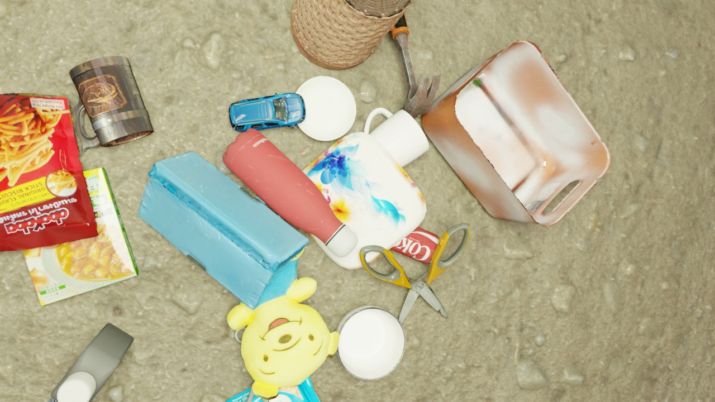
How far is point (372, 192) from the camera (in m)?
0.803
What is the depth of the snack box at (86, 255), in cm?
73.8
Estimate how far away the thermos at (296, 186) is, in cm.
77.2
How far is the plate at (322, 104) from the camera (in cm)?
83.5
